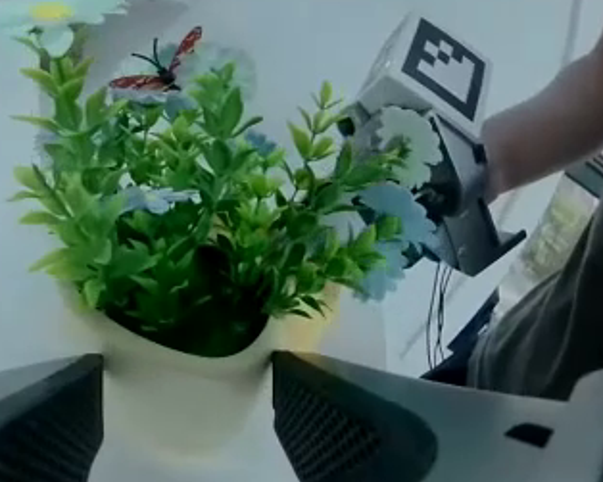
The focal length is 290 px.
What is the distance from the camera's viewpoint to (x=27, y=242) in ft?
0.559

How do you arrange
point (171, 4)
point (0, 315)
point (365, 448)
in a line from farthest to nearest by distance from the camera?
point (171, 4) → point (0, 315) → point (365, 448)

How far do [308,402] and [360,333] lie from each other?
214 mm

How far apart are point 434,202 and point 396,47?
0.095 m

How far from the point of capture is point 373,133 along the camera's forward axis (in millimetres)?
191

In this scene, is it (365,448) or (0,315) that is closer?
(365,448)

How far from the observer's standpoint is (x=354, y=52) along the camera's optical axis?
37.3 cm

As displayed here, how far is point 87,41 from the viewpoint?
1.176 feet

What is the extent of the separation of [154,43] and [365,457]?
516 mm

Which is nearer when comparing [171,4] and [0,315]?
[0,315]

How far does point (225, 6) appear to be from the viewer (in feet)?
1.120

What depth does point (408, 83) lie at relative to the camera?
0.153 metres

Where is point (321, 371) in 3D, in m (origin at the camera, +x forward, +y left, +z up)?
(0.082, -0.007, -0.036)

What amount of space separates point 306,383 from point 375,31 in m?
0.439

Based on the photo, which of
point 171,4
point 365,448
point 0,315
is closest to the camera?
point 365,448

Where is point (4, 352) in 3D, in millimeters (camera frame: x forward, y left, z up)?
(109, 169, -76)

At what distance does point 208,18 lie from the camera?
0.348 metres

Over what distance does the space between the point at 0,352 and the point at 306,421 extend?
17.8 cm

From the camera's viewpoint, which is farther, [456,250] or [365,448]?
[456,250]

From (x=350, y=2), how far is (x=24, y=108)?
421mm

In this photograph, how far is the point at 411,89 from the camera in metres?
0.154

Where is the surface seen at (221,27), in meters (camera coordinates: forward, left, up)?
(0.356, 0.095, 0.316)

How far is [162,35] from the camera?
0.358 meters
